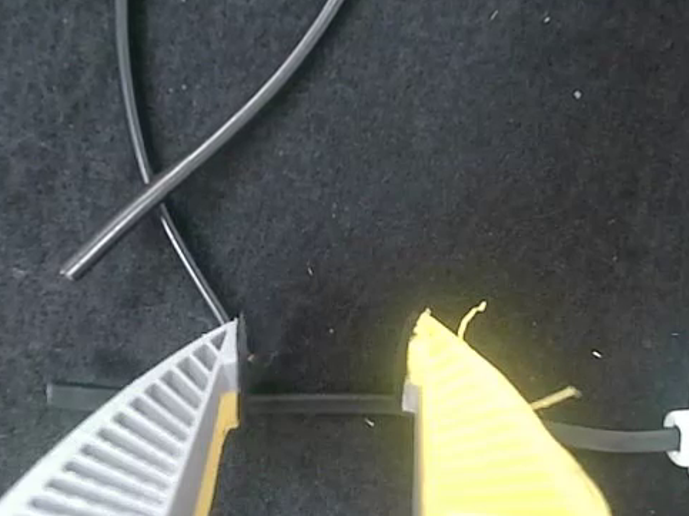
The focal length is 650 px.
the spot at column 624, row 442 camera depth: 149 millimetres
distance from camera to the spot at column 373, row 282: 144 millimetres
depth of the spot at column 320, row 43: 139 millimetres
the spot at column 288, row 438 depth (from camera): 145 millimetres
lens-to-spot at column 400, row 453 distance: 147 millimetres
